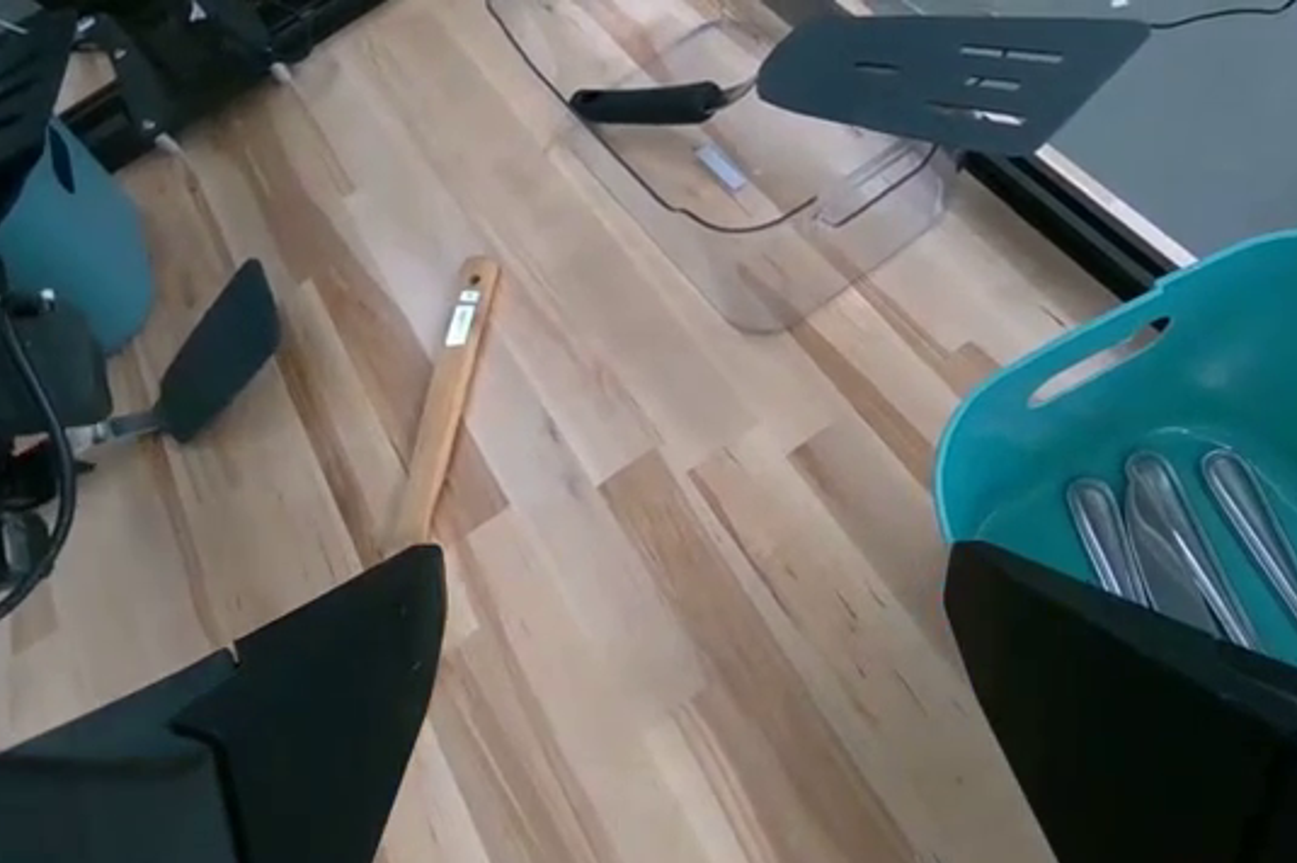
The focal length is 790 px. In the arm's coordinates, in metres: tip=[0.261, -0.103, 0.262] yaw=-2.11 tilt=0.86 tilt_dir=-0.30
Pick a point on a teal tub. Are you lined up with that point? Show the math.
Teal tub: at (1259, 376)
Going straight down, the gripper lands at: (824, 747)
Gap right in the picture ~ 0.193 m
Gap up in the picture ~ 0.135 m
Picture right, in the arm's axes = (cos(yaw), sin(yaw)) = (cos(-2.11), sin(-2.11)) = (-0.513, -0.858)
Picture up, in the arm's axes = (-sin(yaw), cos(yaw)) = (0.858, -0.513)
Move = gap right * picture right + gap up * picture up = 0.193 * (-0.513, -0.858) + 0.135 * (0.858, -0.513) = (0.017, -0.235) m
Target = tip + move = (0.261, -0.103) + (0.017, -0.235) = (0.278, -0.338) m
Length of the move = sqrt(0.017**2 + (-0.235)**2) = 0.236 m
Lined up (within 0.02 m)? 0.236 >= 0.02, so no
